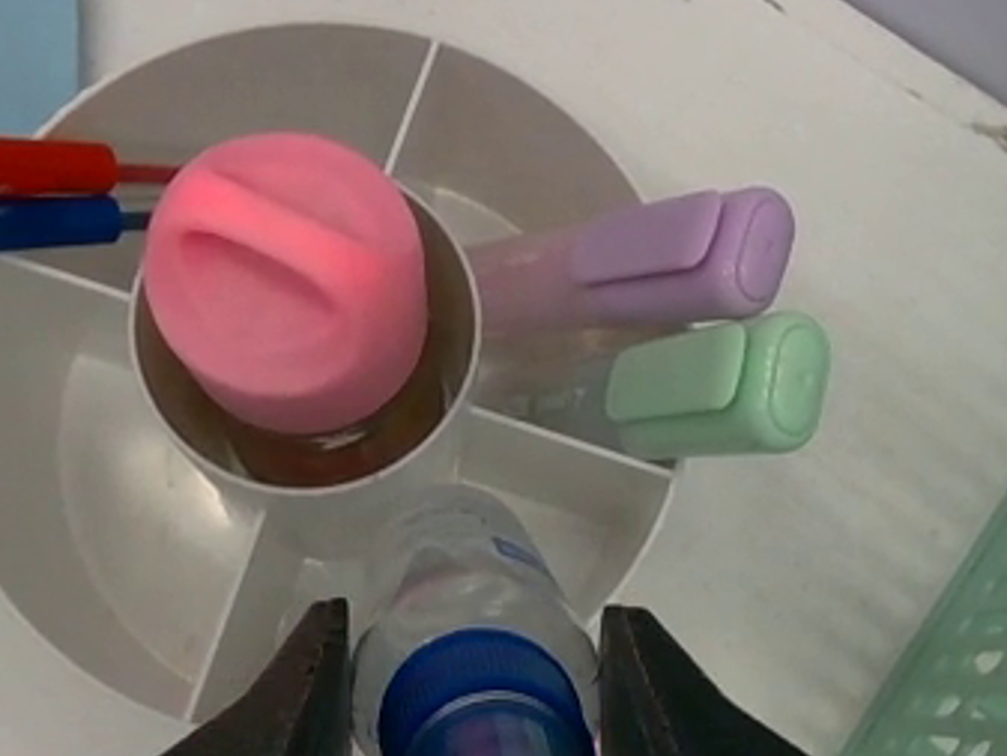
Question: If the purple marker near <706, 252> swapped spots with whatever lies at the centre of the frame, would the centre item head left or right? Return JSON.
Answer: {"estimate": "right"}

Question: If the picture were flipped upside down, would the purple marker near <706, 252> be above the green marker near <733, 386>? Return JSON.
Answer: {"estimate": "no"}

